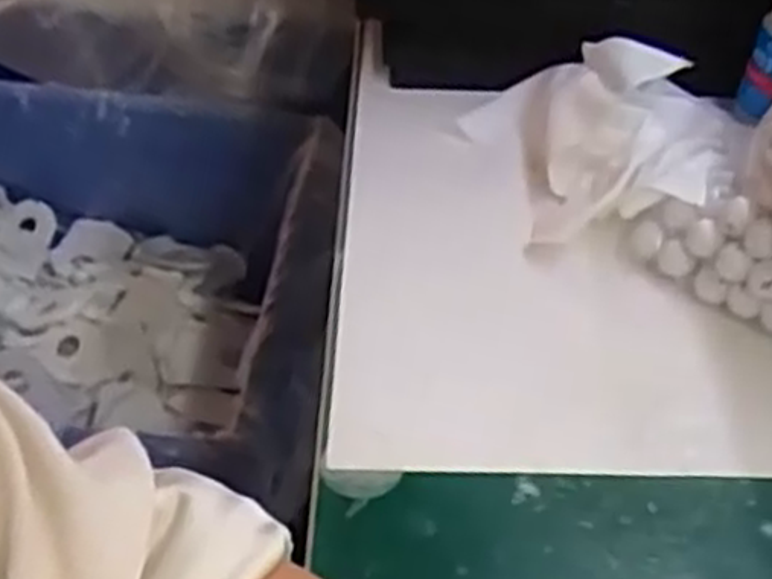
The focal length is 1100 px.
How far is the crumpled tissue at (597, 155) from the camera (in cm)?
50.4
